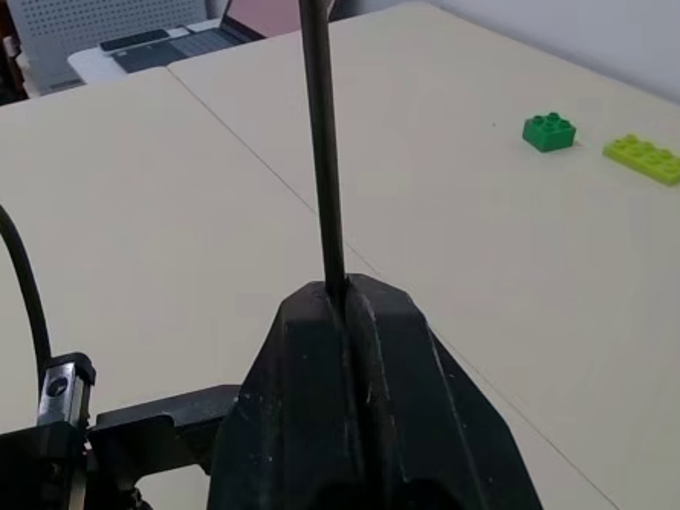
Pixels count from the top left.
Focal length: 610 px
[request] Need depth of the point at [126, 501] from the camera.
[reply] 15.8 centimetres, roughly.
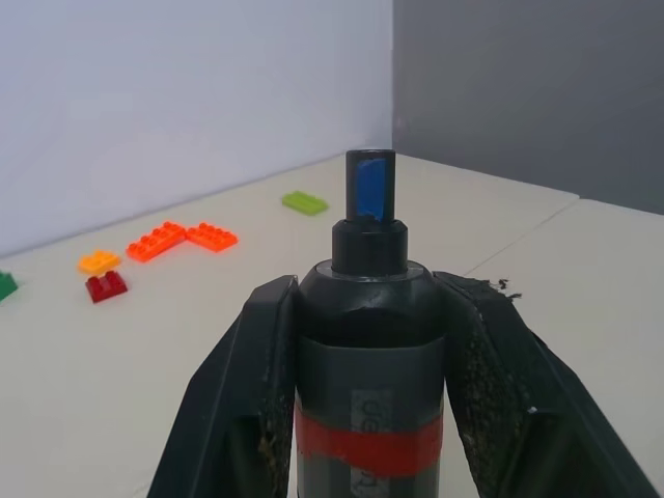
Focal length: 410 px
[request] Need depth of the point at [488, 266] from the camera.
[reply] 40.2 centimetres, roughly.
